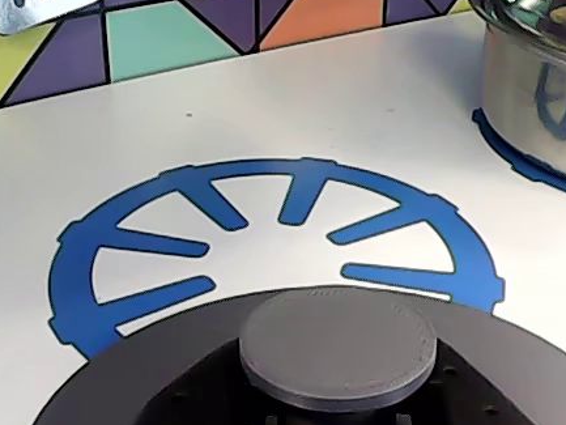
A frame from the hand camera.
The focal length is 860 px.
What distance is the point at (116, 336) from the camera at? Use a full sentence.
The point at (116, 336) is at a depth of 17.5 cm.
Is the gap between the camera and the point at (309, 29) smaller than 73 cm?
Yes.
Work out how far the point at (35, 406) is from the camera's viewpoint. Use a full sentence.
Along the camera's viewing axis, the point at (35, 406) is 15.7 cm out.
